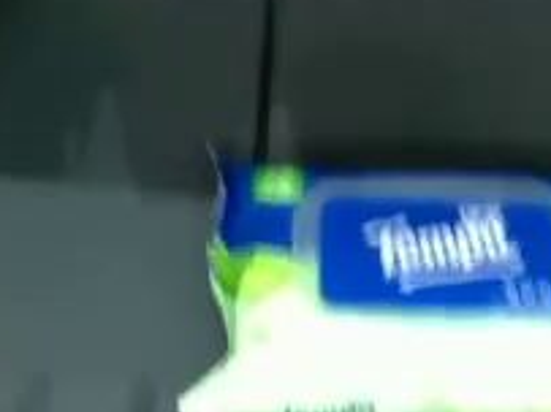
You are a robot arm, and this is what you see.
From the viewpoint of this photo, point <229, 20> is 0.520 metres away.
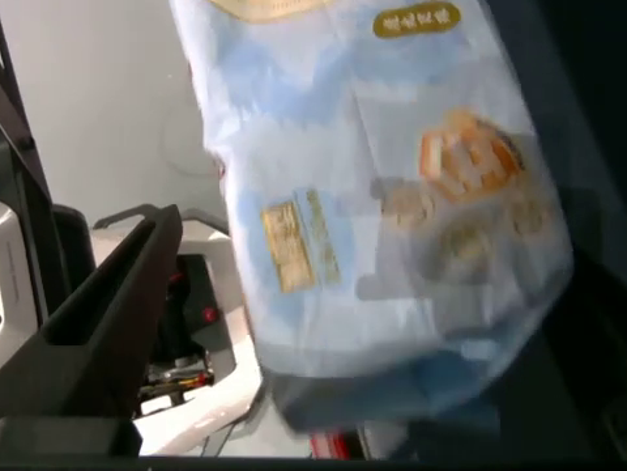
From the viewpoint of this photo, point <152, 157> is 1.158 metres away.
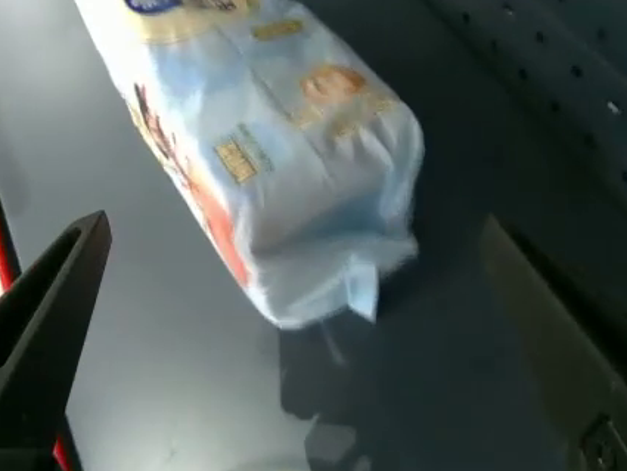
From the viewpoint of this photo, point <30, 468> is 0.059 metres away.
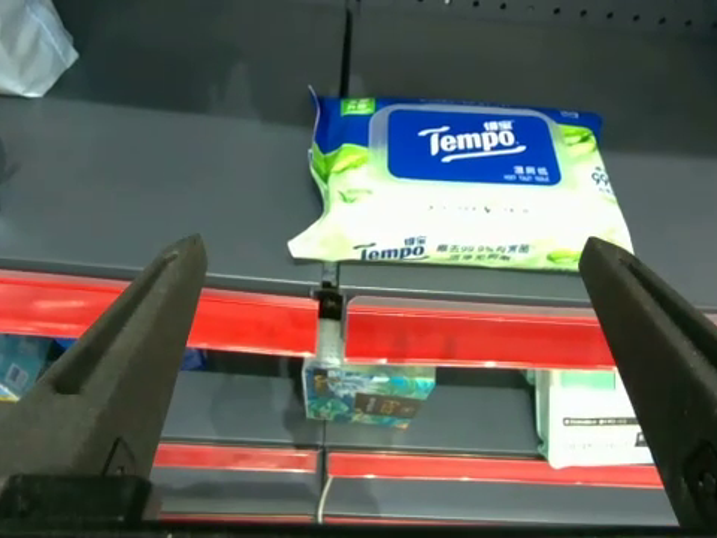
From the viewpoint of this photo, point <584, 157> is 0.299 metres away.
